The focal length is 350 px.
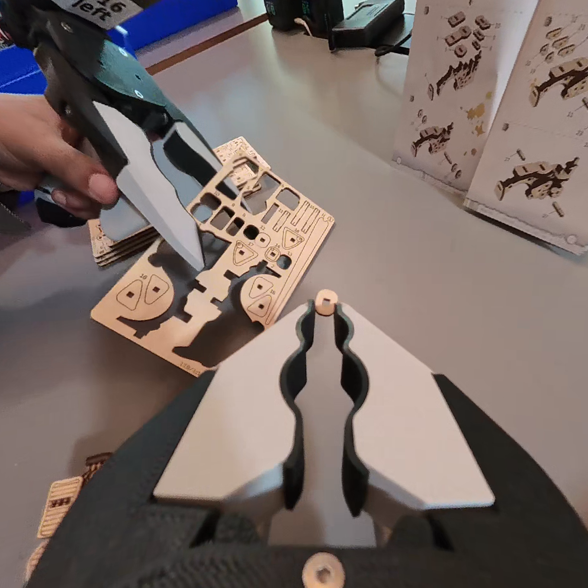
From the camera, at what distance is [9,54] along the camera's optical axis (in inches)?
21.90

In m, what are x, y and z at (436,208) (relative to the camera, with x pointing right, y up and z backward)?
(0.114, 0.064, -0.272)

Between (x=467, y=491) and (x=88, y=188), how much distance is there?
0.253 meters

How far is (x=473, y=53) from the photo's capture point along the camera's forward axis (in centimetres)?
23.5

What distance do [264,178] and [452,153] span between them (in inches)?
7.04

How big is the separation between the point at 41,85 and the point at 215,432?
531mm

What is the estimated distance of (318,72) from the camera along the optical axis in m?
0.517

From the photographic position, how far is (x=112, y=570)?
0.052 meters

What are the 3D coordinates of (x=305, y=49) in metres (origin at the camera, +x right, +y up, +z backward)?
(0.026, 0.367, -0.588)

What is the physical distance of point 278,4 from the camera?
649 millimetres

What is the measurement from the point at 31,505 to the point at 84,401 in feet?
0.207

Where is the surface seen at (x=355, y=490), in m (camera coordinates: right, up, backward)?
(0.014, -0.044, -0.071)

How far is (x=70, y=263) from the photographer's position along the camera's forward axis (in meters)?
0.360

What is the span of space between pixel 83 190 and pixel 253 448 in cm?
22.8

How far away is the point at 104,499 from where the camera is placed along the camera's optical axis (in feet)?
0.207

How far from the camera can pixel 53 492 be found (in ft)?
0.513

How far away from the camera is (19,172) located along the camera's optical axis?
0.265 m
